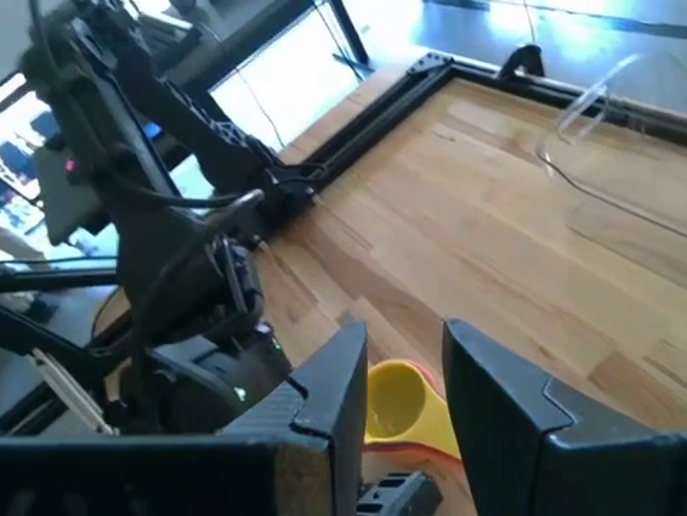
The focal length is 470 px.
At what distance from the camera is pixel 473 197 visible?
584 mm

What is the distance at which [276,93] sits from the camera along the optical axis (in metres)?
2.841

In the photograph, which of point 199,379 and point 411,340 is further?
point 411,340

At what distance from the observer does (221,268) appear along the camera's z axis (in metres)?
0.300

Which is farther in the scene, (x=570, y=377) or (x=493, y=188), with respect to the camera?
(x=493, y=188)

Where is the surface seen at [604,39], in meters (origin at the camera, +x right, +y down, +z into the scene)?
(1.168, -0.976, 2.008)

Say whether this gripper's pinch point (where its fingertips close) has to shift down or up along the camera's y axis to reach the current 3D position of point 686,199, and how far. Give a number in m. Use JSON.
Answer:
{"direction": "up", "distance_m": 0.077}

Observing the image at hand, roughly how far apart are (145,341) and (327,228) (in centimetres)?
40.8

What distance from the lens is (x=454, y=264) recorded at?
0.535 metres

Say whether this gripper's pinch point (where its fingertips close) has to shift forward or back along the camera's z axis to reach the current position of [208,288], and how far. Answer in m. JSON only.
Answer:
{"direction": "forward", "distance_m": 0.184}

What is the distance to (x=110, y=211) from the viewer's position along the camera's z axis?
0.319 metres

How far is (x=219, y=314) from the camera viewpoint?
28.8cm

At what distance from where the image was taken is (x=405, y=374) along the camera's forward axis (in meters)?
0.405

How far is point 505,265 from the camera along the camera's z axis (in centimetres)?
50.2

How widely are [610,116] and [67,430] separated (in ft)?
2.761

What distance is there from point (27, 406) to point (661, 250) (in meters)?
0.875

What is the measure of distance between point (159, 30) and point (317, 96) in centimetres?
189.2

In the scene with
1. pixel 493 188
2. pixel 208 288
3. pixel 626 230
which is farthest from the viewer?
pixel 493 188

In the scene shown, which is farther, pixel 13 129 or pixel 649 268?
pixel 13 129

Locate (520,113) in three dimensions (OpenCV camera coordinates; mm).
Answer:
(248, -201, 638)

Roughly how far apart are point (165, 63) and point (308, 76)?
207.8 centimetres

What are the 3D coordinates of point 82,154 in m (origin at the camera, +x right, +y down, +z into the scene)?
(-0.177, -0.071, 0.322)

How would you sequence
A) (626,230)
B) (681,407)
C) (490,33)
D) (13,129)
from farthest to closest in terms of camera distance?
(13,129), (490,33), (626,230), (681,407)

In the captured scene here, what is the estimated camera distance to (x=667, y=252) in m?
0.425

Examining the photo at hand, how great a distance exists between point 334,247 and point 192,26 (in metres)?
0.641

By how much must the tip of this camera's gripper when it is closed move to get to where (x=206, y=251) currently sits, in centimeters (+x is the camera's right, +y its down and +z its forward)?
(-10.2, -2.3, 19.1)

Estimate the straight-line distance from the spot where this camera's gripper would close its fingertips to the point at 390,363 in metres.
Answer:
0.313
